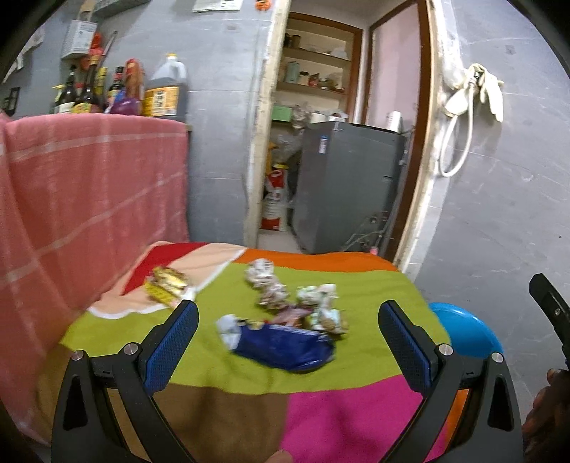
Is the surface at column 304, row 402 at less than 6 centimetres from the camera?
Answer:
No
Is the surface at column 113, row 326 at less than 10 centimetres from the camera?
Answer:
No
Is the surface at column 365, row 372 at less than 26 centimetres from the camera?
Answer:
Yes
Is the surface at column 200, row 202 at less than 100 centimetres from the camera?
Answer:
Yes
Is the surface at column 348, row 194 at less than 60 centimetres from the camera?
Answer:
No
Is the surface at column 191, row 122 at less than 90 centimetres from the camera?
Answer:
Yes
